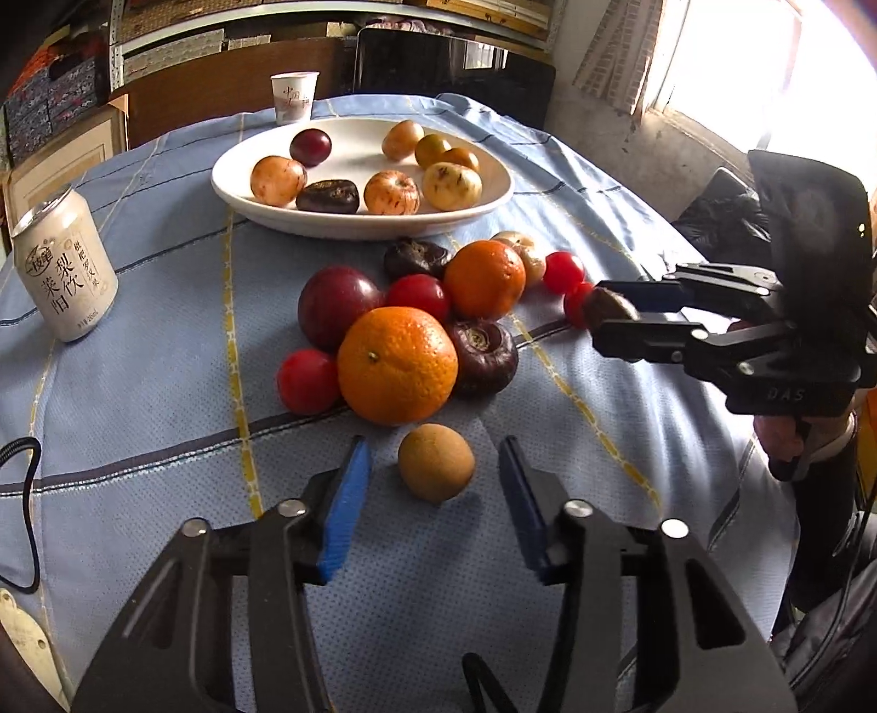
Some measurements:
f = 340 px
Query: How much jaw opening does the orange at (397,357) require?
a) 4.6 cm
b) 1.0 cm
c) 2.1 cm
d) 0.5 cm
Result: a
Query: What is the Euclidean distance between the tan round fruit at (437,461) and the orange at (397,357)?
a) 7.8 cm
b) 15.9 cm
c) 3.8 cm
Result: c
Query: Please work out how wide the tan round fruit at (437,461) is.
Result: 2.7 cm
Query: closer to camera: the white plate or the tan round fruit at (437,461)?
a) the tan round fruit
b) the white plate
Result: a
